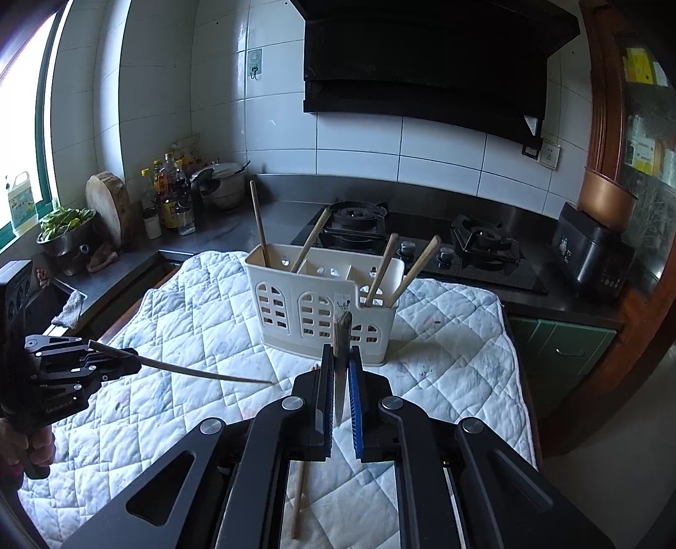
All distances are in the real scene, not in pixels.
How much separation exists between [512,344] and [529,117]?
33.71 inches

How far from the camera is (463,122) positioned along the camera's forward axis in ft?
2.375

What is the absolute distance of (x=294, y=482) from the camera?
0.209 meters

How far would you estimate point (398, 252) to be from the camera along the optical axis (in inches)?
27.29

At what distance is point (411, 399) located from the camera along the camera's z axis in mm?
305

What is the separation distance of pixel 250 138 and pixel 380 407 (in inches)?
46.67

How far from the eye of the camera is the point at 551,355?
0.564 m

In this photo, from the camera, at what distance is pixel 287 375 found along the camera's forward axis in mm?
338

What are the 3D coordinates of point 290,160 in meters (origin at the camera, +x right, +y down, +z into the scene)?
(-0.200, -0.482, 1.019)

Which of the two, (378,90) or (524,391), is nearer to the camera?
(524,391)

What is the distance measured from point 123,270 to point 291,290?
0.673 m

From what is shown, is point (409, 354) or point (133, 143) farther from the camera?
point (133, 143)

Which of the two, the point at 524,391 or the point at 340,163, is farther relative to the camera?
the point at 340,163

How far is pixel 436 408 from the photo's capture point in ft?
0.955

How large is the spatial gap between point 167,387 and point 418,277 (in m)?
0.564

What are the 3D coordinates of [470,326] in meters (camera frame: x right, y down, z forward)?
(0.239, 0.092, 0.423)

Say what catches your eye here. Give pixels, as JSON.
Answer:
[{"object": "black appliance", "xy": [593, 253]}, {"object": "chopstick", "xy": [341, 333]}, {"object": "gas stove", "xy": [423, 240]}]

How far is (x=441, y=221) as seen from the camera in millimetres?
937
